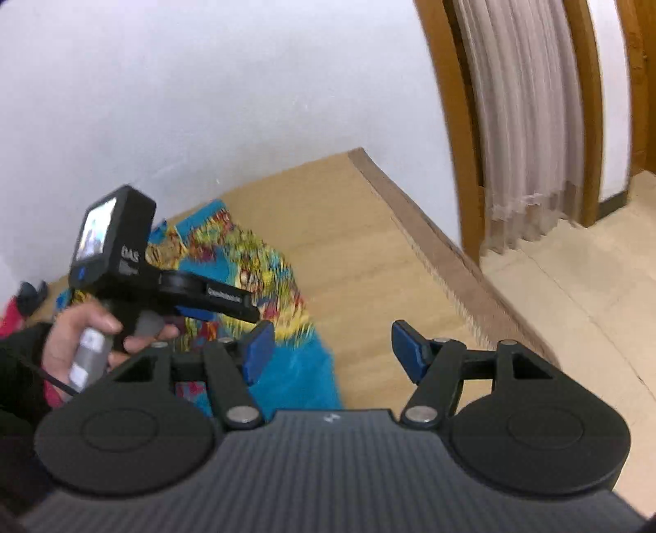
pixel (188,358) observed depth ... 0.090 meters.
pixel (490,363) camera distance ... 0.090 meters.
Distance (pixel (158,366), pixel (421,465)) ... 0.075 meters.
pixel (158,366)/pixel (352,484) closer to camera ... Pixel (352,484).
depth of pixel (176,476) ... 0.040 meters.
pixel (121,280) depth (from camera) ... 0.181 meters.
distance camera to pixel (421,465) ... 0.046 meters.
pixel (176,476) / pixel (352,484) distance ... 0.031 meters.
